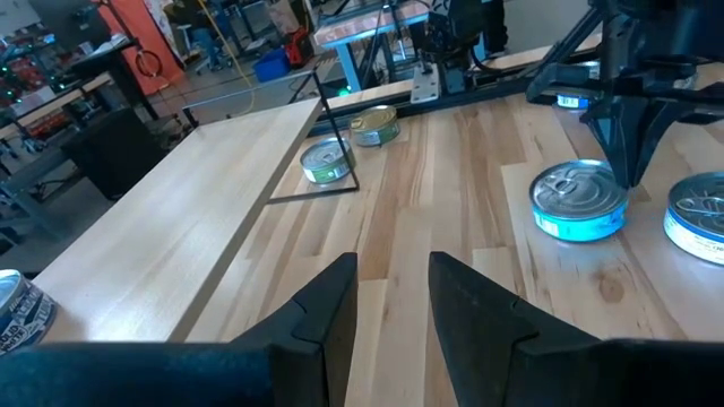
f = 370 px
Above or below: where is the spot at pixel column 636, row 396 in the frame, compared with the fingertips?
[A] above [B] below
[B] below
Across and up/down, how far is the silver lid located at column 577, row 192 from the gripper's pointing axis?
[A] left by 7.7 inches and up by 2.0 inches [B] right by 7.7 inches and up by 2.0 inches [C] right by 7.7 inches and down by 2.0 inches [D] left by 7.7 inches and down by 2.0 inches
[C] right by 7.7 inches and down by 2.0 inches
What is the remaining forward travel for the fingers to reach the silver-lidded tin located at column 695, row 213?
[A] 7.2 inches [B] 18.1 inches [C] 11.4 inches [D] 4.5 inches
[A] 7.2 inches
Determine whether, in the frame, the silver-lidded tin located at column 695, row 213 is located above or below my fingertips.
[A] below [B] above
[B] above
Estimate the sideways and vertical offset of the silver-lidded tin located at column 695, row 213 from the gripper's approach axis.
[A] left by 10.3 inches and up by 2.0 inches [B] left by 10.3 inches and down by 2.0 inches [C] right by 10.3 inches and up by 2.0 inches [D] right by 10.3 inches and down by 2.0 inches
[D] right by 10.3 inches and down by 2.0 inches
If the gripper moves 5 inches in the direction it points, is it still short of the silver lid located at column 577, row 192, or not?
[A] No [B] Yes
[B] Yes
